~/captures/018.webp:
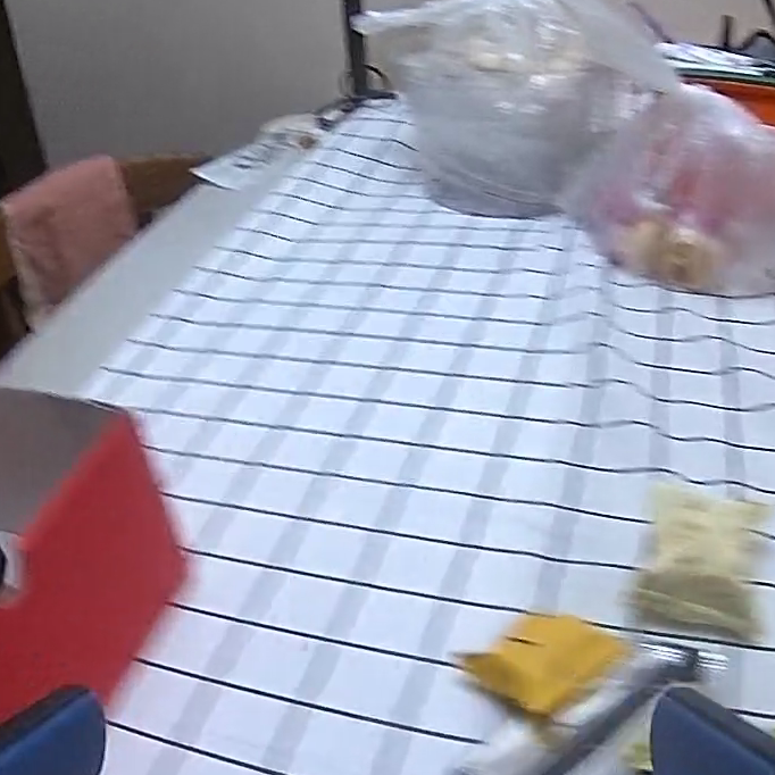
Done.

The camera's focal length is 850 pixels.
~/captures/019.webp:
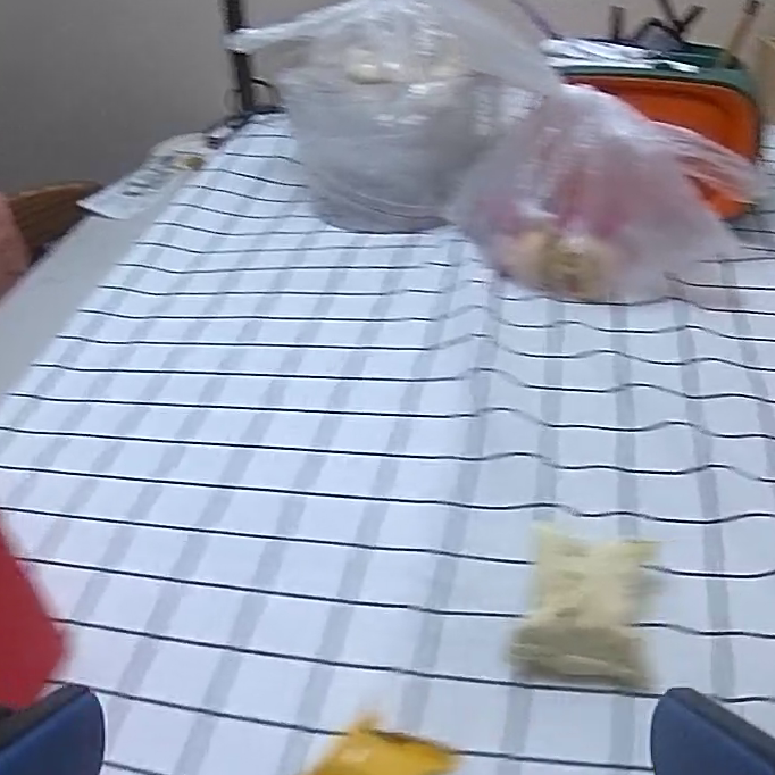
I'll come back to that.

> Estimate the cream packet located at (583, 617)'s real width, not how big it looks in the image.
Something like 2.0 in.
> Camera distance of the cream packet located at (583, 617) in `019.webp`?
13.9 in from the camera.
